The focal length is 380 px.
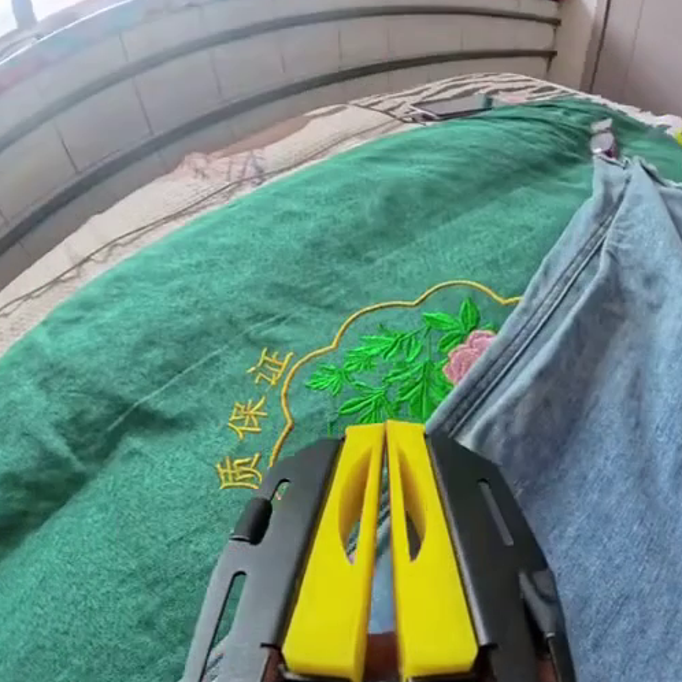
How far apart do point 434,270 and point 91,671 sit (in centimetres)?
38.6

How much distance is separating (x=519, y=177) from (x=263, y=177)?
12.78 inches

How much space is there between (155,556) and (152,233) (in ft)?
1.271

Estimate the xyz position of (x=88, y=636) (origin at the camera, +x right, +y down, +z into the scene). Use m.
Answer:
(-0.165, 0.165, 0.162)

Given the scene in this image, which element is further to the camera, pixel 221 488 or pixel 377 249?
pixel 377 249

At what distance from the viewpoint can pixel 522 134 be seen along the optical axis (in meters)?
0.498

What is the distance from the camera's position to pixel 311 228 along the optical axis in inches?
14.66

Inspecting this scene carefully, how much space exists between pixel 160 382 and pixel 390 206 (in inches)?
10.66

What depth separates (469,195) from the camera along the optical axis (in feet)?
1.318

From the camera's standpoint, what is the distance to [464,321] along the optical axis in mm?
286

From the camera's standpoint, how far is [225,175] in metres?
0.528

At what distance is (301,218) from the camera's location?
38.3cm

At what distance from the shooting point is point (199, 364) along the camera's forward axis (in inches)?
11.35

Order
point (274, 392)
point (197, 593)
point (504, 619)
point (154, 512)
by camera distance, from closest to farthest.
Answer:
point (504, 619) → point (197, 593) → point (154, 512) → point (274, 392)

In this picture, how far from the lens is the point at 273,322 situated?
306 millimetres

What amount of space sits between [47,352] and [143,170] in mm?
1020

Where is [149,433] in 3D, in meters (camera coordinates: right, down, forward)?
(-0.142, 0.061, 0.261)

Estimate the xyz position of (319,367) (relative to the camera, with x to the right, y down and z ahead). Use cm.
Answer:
(-1.5, 1.8, 27.4)

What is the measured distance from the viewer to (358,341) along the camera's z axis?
0.938 feet

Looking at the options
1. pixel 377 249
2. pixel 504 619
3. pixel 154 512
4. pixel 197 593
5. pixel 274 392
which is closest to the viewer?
pixel 504 619

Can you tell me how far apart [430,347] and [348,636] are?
233 millimetres

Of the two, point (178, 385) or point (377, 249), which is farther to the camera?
point (377, 249)

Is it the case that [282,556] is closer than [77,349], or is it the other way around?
[282,556]
